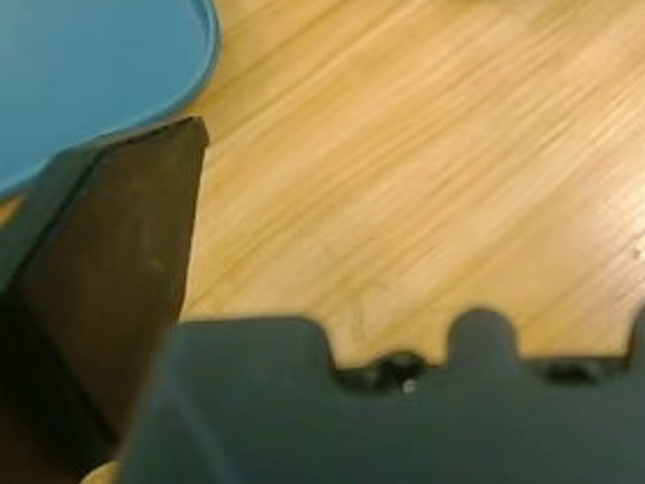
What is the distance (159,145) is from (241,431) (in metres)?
0.067

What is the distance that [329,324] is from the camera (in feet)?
0.830

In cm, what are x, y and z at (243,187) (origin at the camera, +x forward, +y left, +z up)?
(26.4, 2.9, 2.0)

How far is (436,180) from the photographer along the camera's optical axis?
25.4cm

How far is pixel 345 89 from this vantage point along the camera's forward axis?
0.263 meters

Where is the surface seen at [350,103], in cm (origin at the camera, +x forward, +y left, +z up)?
(26.2, -1.0, 5.3)

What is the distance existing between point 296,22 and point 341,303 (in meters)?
0.110

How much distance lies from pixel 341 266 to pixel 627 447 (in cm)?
20.9

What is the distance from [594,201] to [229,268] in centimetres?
13.5

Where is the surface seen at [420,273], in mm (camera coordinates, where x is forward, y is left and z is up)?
(250, -35, -11)

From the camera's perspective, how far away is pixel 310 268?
0.256 m

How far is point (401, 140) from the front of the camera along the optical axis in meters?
0.258

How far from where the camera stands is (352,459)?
5.0 centimetres

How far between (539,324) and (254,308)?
3.98 inches

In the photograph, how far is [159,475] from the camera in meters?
0.053

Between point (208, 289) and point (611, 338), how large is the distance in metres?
0.144

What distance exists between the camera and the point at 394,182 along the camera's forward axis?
0.256 metres

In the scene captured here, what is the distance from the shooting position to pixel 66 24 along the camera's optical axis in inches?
11.05
